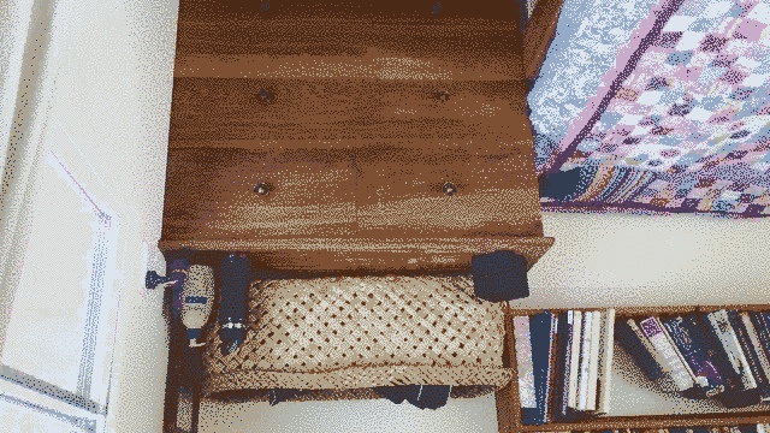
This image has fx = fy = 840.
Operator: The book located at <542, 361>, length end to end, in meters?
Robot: Approximately 0.24m
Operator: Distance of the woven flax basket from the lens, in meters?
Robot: Approximately 1.59m
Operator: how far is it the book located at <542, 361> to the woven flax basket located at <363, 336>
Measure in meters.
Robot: Approximately 0.43m
